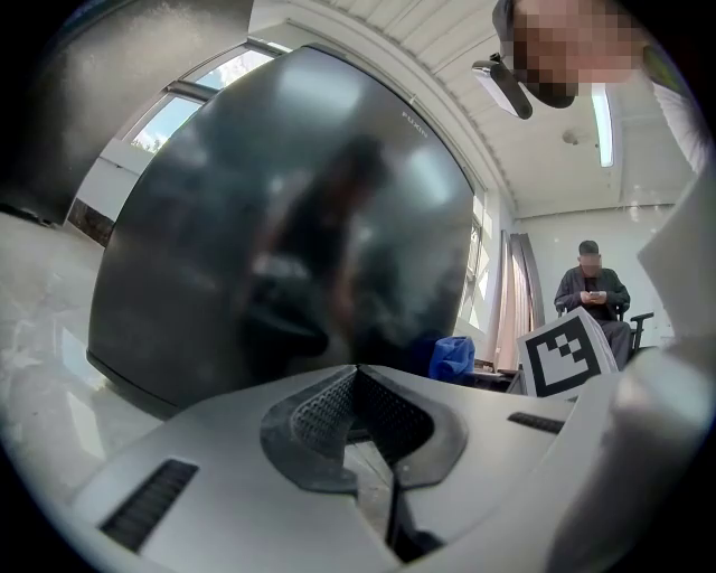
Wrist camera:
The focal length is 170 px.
Tell me how far into the scene pixel column 461, row 196 sits, measured from the camera.
=> About 257 mm from the camera.
How far is pixel column 500, row 290 to pixel column 403, row 268?
=> roughly 2271 mm
Find the real distance, not the image one, between pixel column 505, row 237 and pixel column 468, row 297.
=> approx 992 mm
Need depth of pixel column 220, row 151 from the camera.
=> Estimated at 88 mm.
